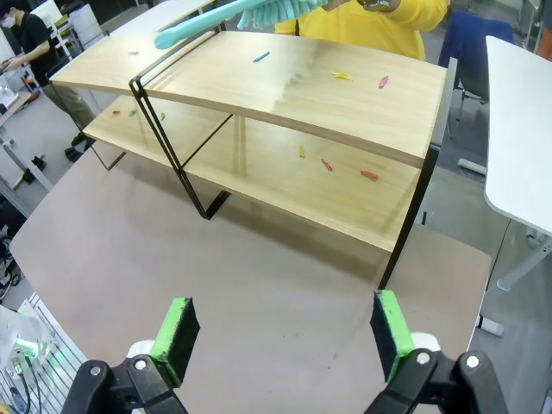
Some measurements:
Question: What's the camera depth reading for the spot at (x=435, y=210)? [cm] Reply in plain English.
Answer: Approximately 154.3 cm.

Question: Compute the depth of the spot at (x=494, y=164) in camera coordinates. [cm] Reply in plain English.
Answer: 64.9 cm or so.

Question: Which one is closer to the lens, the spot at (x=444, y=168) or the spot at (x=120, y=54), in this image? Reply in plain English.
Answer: The spot at (x=120, y=54) is in front.

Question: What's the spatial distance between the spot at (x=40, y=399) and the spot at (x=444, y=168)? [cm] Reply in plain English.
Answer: Just about 216.7 cm.

